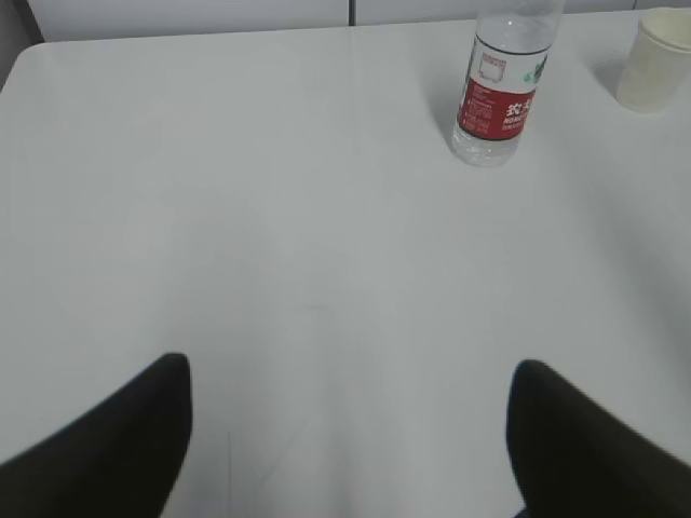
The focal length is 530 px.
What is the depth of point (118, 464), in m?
0.085
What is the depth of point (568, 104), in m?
0.542
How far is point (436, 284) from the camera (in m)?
0.395
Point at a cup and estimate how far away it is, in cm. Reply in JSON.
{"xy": [659, 65], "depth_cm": 50.0}
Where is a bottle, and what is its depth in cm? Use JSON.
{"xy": [516, 29], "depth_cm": 38.3}
